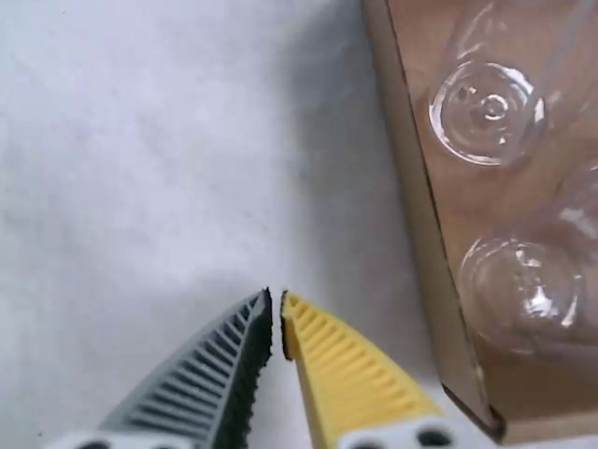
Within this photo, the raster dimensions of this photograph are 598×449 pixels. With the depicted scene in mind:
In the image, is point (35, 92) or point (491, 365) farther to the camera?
point (35, 92)

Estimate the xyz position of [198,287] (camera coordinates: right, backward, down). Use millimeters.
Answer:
(-37, -153, 23)

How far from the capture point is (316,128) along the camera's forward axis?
6.26 inches

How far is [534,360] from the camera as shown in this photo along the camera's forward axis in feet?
0.455

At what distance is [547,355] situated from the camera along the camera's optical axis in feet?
0.454

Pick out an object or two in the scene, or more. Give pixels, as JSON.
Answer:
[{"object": "box wall", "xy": [411, 186]}]

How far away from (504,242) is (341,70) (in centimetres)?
8.6

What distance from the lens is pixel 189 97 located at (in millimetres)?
166

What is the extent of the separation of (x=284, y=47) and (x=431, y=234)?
101 mm

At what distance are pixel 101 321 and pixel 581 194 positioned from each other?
0.574 ft

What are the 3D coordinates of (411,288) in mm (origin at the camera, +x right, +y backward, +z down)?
(38, -145, 22)

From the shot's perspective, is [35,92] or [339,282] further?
[35,92]

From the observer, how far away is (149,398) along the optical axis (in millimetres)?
85

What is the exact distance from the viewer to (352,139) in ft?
0.515

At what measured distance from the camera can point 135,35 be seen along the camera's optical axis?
0.173 meters

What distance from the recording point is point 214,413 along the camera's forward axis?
3.26 inches
